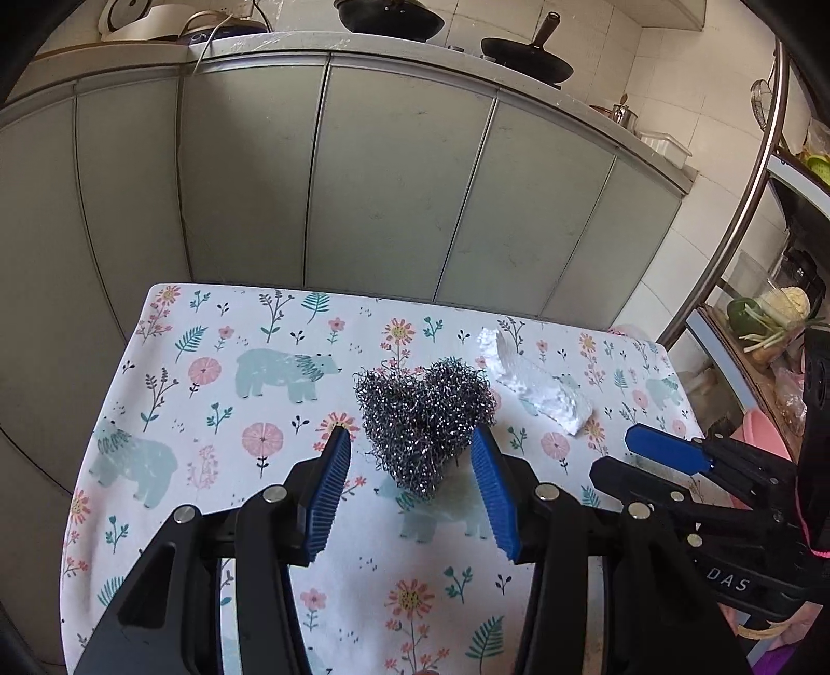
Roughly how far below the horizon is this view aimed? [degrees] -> 43 degrees
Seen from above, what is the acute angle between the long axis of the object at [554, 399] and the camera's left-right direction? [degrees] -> 37 degrees
